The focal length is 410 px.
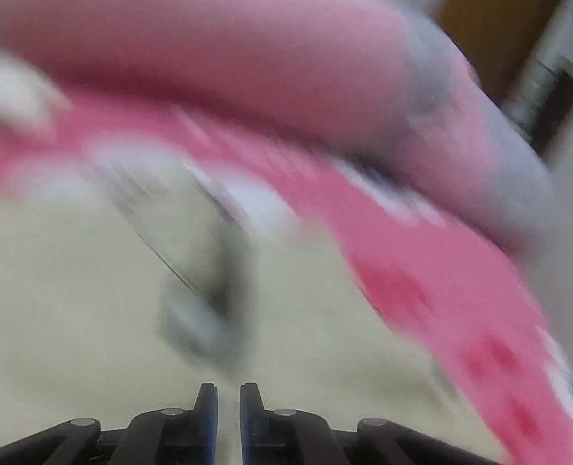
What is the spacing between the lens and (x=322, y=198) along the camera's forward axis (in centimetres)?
50.1

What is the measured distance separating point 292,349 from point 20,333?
0.163m

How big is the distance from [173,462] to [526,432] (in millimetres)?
390

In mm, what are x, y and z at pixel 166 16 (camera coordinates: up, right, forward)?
(257, -128, 419)

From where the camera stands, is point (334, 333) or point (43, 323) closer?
point (43, 323)

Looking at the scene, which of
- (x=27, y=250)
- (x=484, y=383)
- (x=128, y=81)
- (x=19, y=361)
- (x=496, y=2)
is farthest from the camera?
(x=496, y=2)

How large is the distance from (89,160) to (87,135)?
0.171ft

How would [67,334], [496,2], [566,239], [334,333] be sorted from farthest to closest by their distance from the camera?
1. [496,2]
2. [566,239]
3. [334,333]
4. [67,334]

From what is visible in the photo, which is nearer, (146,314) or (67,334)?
(67,334)

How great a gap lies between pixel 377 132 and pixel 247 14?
0.263m

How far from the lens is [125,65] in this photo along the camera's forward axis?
457 mm

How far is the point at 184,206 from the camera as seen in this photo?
0.298 metres

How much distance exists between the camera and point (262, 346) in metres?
0.248

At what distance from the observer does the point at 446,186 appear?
69.2 centimetres

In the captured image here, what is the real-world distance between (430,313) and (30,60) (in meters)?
0.559

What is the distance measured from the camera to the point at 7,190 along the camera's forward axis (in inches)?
10.83

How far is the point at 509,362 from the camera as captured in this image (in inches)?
16.18

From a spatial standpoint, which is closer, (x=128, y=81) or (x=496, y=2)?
(x=128, y=81)

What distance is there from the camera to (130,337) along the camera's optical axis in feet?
0.674

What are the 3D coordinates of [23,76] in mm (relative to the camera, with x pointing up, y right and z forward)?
(168, -251, 329)

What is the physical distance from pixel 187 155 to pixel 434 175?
43.8 centimetres

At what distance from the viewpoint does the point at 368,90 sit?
54.2 centimetres

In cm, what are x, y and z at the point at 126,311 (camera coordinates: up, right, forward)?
(-4.3, -9.0, 21.8)
